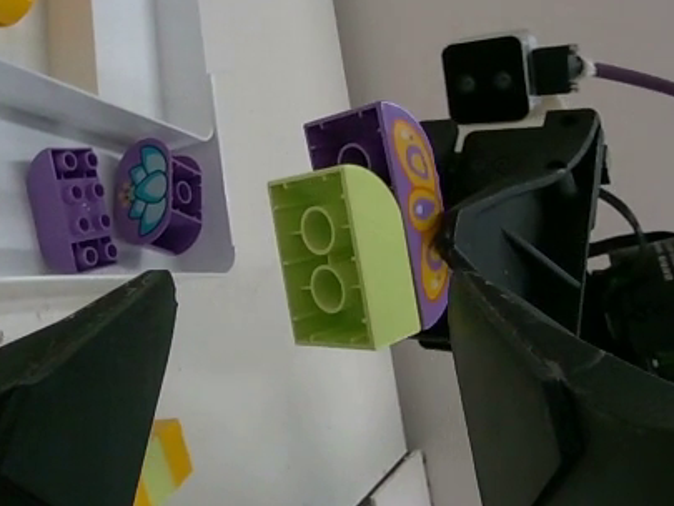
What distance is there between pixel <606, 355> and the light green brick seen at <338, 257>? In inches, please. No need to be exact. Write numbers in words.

three inches

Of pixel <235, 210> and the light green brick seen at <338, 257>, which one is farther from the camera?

pixel <235, 210>

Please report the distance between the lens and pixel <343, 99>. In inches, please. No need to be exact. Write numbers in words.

thirty-two inches

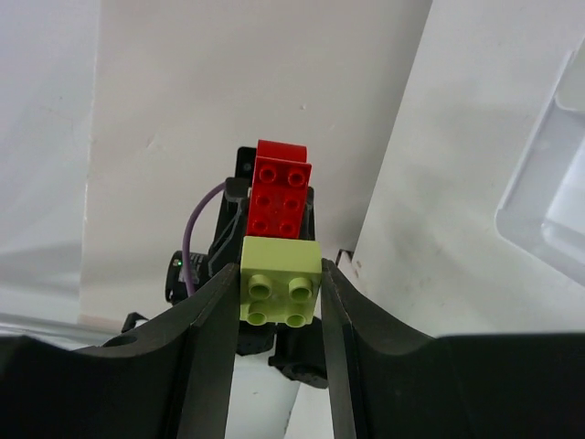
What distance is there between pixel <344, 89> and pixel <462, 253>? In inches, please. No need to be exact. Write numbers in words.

seventeen inches

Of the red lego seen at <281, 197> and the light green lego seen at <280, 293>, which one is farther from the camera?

the red lego

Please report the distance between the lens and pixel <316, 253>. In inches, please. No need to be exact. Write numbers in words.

six inches

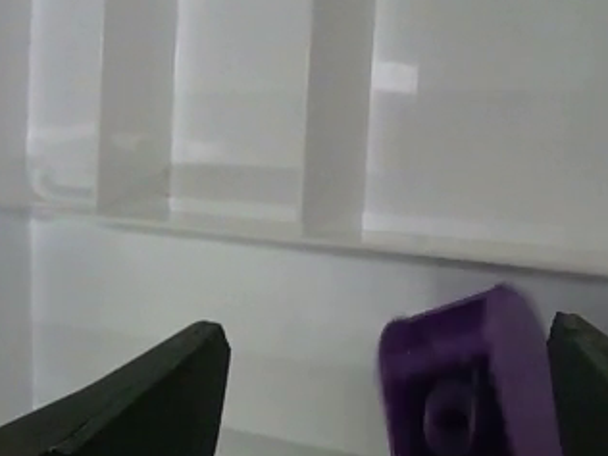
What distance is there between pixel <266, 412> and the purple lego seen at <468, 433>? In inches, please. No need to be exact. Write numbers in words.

four inches

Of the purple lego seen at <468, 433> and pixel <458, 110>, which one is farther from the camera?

pixel <458, 110>

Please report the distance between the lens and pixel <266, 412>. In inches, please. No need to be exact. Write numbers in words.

ten inches

